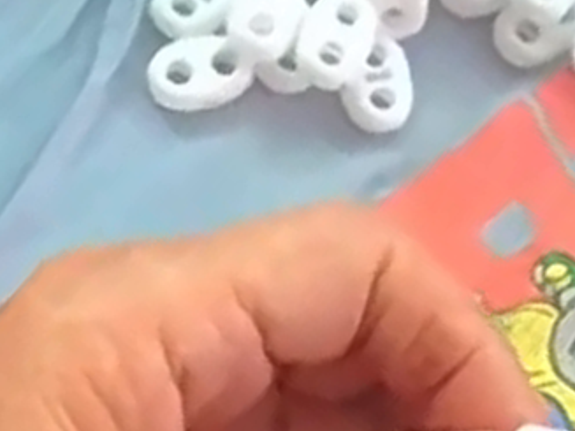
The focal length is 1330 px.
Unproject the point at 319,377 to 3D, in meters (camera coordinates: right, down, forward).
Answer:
(0.005, 0.026, 0.214)

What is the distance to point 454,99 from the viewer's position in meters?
0.294

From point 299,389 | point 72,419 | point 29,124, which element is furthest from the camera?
point 29,124

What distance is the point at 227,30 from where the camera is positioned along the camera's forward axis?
0.925ft

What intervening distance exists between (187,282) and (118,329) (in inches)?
0.49

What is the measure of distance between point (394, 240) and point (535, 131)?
0.115 meters

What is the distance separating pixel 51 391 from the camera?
0.169 metres

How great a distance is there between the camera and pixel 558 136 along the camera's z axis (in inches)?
11.70

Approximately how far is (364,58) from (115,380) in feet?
0.431

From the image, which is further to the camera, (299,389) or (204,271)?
(299,389)

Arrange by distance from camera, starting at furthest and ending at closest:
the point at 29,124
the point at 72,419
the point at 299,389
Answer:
the point at 29,124, the point at 299,389, the point at 72,419

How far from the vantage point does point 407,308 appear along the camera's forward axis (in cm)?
18.9

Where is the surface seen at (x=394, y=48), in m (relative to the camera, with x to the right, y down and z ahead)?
(0.023, -0.036, 0.290)

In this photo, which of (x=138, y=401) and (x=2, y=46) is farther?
(x=2, y=46)

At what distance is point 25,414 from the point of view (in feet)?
0.552

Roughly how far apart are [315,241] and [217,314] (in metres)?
0.018

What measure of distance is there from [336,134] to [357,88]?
11 millimetres

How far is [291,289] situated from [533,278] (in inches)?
4.48

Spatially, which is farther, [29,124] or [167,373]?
[29,124]

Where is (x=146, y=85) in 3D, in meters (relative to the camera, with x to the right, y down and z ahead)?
(-0.030, -0.028, 0.279)

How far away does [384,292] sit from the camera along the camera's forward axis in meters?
0.188

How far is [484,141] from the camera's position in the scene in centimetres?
29.3

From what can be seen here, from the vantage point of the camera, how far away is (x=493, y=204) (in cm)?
28.9
